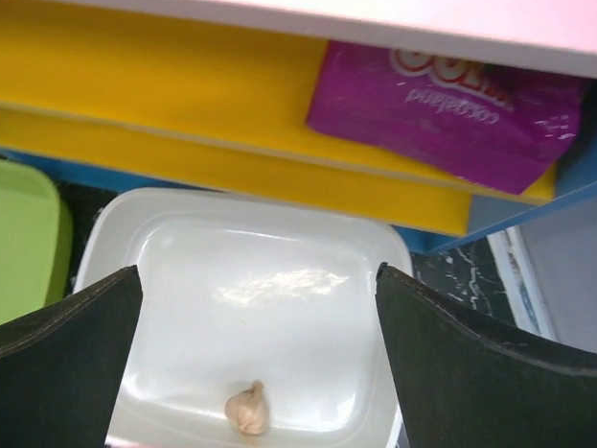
### A scan reads the image's pixels row by row starting from the top. Which does it reach first, the garlic bulb or the purple snack packet at x=471, y=117?
The purple snack packet

### In a mirrored copy of the camera image, which side of the purple snack packet at x=471, y=117 would the garlic bulb appear on: right or left?
Right

### Suppose the purple snack packet at x=471, y=117 is rotated so it points at the garlic bulb. Does it then point left or right in the camera's view?
Left

### Suppose the picture is drawn on a screen starting at its bottom row. Which shows up first, the garlic bulb or the purple snack packet at x=471, y=117?
The garlic bulb

### Using a depth slice that isolates whichever of the purple snack packet at x=471, y=117 and the garlic bulb is nearer, would the slice exclude the garlic bulb?
Yes

